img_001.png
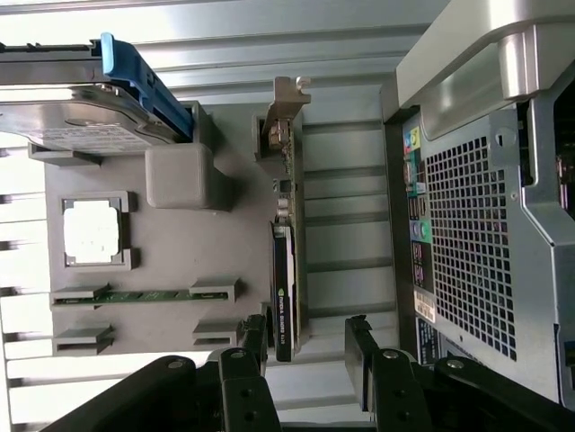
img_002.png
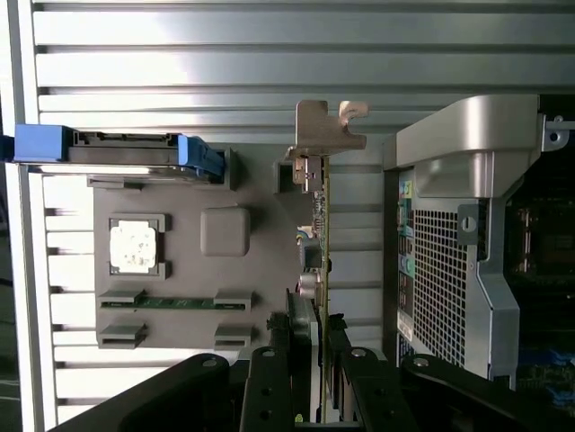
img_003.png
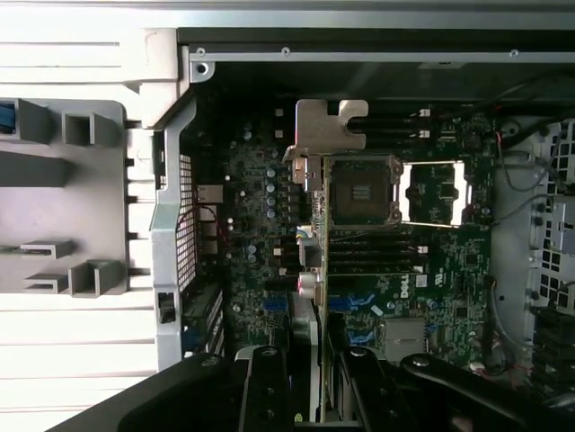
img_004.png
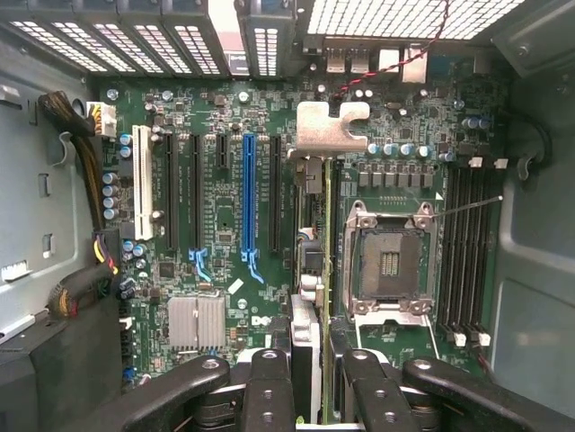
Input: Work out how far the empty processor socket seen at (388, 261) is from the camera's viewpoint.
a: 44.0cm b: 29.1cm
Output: b
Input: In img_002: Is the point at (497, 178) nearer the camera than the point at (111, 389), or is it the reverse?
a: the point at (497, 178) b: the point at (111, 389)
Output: a
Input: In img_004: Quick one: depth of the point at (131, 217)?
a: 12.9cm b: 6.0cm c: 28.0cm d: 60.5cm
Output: c
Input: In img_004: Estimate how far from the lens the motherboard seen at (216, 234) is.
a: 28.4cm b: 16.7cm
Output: a
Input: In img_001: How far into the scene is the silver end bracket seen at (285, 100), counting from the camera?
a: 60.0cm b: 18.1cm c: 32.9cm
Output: b
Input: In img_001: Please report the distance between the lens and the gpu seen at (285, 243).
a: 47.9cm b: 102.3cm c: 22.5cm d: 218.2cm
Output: c
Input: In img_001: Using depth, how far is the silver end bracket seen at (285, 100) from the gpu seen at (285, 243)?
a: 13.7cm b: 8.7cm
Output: b
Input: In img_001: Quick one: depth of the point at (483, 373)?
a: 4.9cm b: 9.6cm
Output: b
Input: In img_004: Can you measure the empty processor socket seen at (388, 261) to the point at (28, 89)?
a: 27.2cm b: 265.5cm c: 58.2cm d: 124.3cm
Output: a
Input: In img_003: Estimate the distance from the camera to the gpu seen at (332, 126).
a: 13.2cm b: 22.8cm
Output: a
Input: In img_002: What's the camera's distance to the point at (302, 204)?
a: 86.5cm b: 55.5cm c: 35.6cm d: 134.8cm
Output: c
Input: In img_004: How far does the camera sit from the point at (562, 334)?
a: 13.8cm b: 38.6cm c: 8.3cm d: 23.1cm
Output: d
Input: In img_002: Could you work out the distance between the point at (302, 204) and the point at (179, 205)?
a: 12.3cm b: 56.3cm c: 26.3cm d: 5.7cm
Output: a
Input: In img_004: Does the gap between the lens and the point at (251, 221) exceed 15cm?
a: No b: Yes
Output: b
